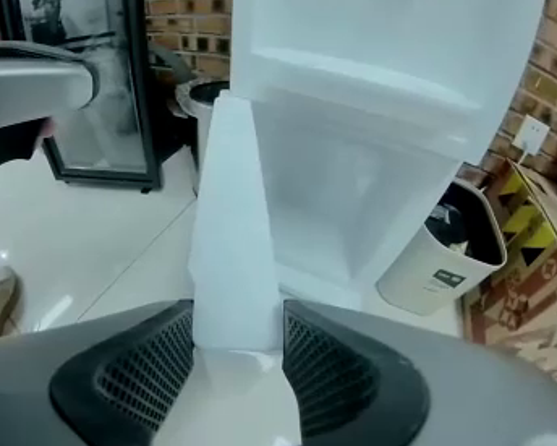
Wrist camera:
(1) Estimate the distance from the camera to the spot at pixel (442, 158). Reply in plain English.
Solution: The camera is 266 mm from the spot at pixel (442, 158).
(2) Tell me the distance from the viewpoint to the spot at pixel (91, 125). Reply in plain English.
Solution: It's 530 mm away.
(3) whether the spot at pixel (240, 409) is farther from the viewer than the spot at pixel (67, 266)
Solution: no
